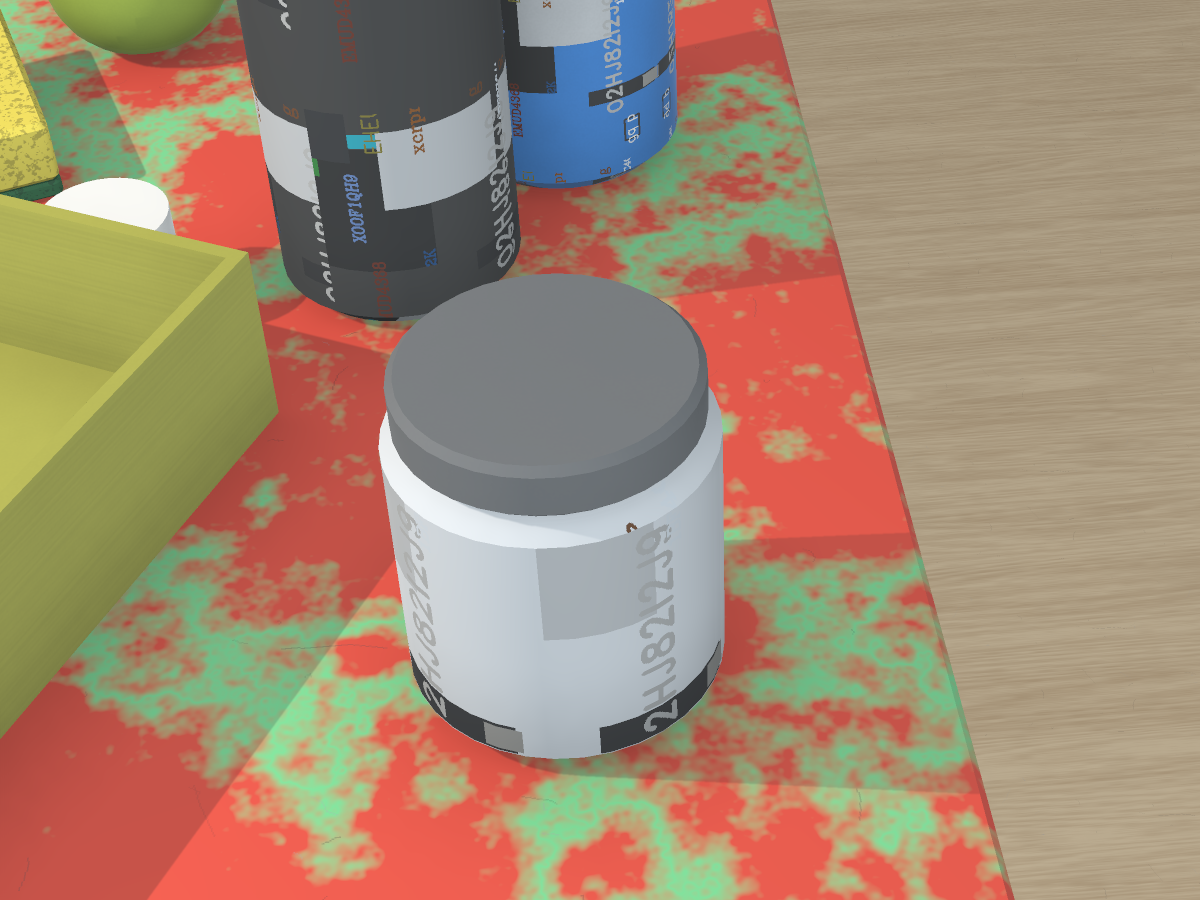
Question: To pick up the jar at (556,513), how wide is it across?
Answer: 3 in

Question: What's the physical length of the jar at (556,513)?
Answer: 5 in

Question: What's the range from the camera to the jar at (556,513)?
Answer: 18 in

